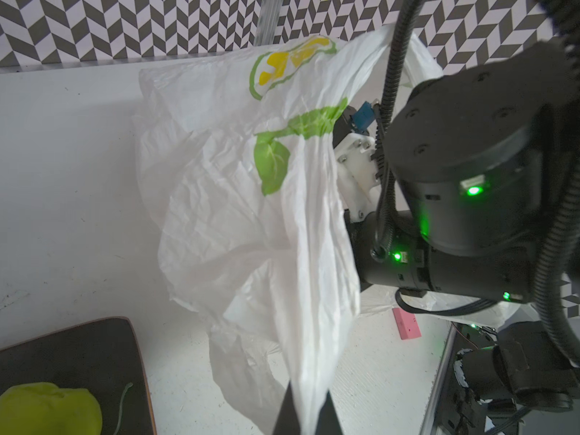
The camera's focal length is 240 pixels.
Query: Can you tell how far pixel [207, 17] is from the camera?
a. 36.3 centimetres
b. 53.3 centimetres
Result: b
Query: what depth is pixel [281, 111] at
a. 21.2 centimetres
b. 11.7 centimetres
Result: b
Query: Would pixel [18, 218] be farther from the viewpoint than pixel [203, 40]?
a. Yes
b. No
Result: b
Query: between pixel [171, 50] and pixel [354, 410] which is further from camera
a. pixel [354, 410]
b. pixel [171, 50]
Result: b
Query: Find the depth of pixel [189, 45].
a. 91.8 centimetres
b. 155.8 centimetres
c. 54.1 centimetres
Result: c
